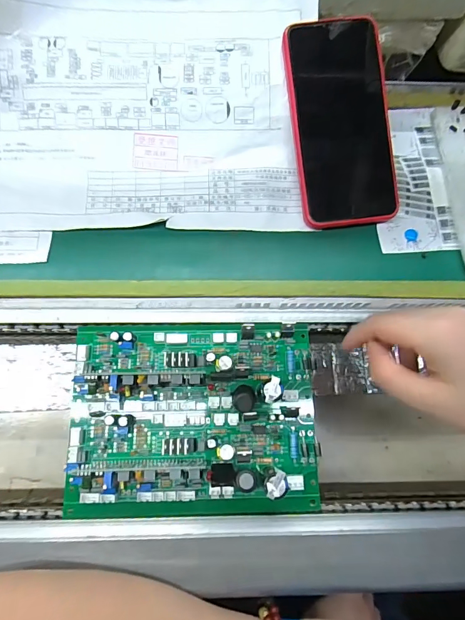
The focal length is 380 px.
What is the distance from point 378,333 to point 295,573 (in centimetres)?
17.1

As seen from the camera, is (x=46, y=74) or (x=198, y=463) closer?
(x=198, y=463)

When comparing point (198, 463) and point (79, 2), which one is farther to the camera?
point (79, 2)

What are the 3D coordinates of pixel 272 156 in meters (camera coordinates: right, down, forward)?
(0.034, -0.129, 0.319)

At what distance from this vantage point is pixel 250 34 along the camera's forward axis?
12.31 inches

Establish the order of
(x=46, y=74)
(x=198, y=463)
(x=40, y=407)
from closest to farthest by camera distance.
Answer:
(x=198, y=463) < (x=46, y=74) < (x=40, y=407)

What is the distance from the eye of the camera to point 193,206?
0.31 m

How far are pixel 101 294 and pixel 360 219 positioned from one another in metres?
0.21

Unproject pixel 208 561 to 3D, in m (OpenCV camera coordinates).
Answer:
(-0.016, 0.166, 0.247)

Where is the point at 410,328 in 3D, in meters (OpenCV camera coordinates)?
(0.103, 0.011, 0.219)

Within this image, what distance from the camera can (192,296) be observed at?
288 mm

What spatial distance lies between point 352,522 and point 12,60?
43.6 cm

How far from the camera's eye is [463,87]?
33.2 cm

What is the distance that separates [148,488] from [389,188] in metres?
0.29

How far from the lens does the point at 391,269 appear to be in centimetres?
30.2

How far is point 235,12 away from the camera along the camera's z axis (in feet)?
1.02

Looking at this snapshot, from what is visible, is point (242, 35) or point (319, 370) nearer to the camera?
point (242, 35)

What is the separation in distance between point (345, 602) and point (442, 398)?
190 mm

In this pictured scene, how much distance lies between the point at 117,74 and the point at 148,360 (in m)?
0.23

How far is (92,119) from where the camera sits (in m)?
0.31

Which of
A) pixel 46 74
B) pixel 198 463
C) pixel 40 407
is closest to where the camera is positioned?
pixel 198 463

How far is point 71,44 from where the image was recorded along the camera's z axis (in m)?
0.31

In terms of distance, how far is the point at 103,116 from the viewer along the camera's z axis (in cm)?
31.0
